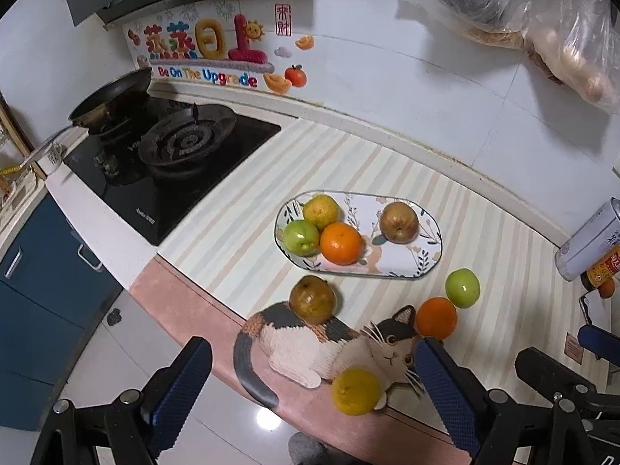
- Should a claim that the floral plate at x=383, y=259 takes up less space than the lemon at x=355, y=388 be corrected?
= yes
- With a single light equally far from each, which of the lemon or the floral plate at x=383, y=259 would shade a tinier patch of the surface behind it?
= the lemon
